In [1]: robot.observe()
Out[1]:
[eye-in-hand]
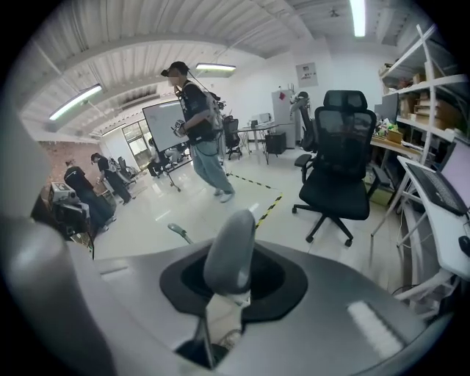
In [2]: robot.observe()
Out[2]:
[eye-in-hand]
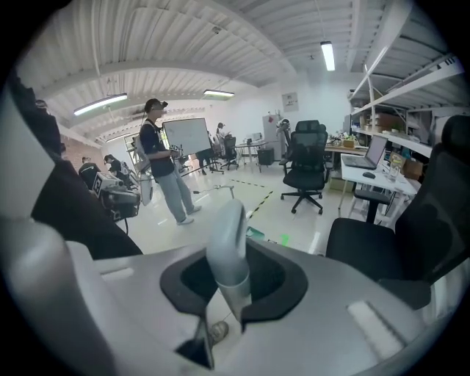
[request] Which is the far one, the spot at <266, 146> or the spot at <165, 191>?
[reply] The spot at <266, 146> is the farther one.
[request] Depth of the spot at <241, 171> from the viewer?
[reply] 10.9 ft.
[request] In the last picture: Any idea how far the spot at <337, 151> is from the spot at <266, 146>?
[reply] Just about 8.3 ft.
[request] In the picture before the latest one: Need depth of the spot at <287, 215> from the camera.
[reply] Maybe 3.7 ft.
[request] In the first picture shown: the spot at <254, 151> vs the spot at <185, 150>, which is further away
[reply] The spot at <185, 150> is further away.
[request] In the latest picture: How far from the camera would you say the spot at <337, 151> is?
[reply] The spot at <337, 151> sits about 4.4 ft away.
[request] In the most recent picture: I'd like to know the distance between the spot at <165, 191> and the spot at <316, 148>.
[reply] I'd say 6.9 ft.
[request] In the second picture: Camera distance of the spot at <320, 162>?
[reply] It's about 4.3 ft away.
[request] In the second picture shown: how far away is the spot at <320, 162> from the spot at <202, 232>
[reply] The distance is about 6.2 ft.
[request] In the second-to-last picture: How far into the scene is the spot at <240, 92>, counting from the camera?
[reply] The depth is 11.1 ft.
